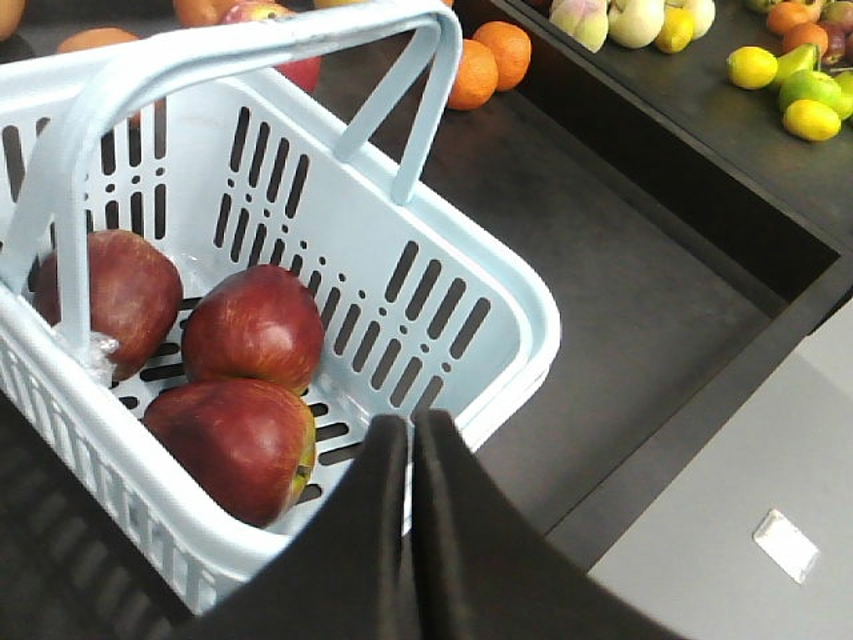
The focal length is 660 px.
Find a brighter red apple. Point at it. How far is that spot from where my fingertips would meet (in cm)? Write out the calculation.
Where the fingertips would meet: at (411, 453), depth ~ 12.0 cm
Brighter red apple: at (241, 436), depth ~ 29.7 cm
Forward = object depth - fingertip depth = 29.7 - 12.0 = 17.7 cm
Right of the fingertips ~ -7.6 cm
Down from the fingertips ~ 3.6 cm
Straight-line distance = sqrt(forward**2 + right**2 + down**2) = sqrt(17.7**2 + (-7.6)**2 + 3.6**2) = 19.6 cm
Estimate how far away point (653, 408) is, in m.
0.512
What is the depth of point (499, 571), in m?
0.069
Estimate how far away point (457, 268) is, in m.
0.336
